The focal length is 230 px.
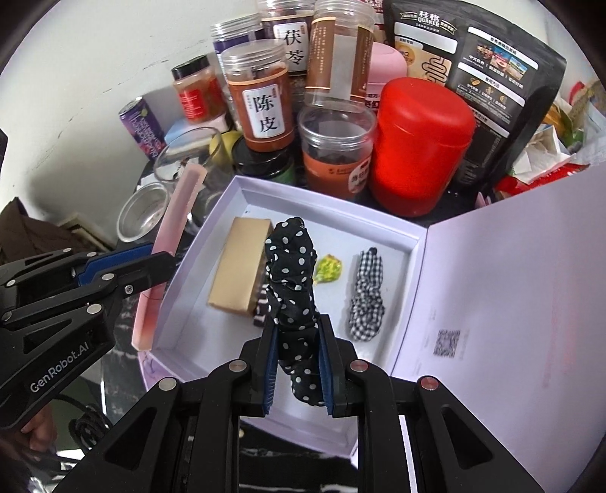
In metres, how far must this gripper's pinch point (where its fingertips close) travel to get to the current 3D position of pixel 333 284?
0.127

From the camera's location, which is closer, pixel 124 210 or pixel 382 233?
pixel 382 233

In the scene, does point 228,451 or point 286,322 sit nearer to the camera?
point 228,451

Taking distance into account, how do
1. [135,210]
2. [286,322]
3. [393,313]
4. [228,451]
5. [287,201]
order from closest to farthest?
[228,451] < [286,322] < [393,313] < [287,201] < [135,210]

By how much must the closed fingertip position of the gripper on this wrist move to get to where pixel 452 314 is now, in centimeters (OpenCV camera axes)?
(10.7, 0.3, 0.6)

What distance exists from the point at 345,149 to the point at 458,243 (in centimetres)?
13.6

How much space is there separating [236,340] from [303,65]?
30.4 centimetres

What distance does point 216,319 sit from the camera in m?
0.249

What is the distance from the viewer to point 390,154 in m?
0.207

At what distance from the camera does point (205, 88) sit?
0.259m

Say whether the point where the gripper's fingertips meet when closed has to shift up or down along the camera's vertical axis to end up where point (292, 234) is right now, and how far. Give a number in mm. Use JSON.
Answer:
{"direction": "up", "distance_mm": 47}

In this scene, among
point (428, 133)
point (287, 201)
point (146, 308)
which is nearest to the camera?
point (146, 308)

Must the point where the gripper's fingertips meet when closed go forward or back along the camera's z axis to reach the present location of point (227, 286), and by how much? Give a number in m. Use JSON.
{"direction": "forward", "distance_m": 0.092}

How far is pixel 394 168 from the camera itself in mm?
217

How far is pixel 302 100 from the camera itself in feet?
0.667

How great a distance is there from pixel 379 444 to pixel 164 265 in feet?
0.442

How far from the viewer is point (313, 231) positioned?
27.8cm

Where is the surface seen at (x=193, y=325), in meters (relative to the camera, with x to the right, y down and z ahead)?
(-0.123, 0.078, 0.247)

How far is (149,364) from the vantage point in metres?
0.220

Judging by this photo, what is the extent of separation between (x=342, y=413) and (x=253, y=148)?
25.3 centimetres

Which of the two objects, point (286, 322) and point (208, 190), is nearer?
point (286, 322)

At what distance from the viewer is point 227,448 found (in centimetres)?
4.2

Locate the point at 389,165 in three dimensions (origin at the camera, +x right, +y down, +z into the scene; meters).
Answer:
(0.096, -0.099, 0.220)

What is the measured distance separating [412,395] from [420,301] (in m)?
0.126

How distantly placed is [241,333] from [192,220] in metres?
0.131

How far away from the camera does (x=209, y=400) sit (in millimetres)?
58

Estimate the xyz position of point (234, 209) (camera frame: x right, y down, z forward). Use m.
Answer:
(-0.080, -0.062, 0.280)
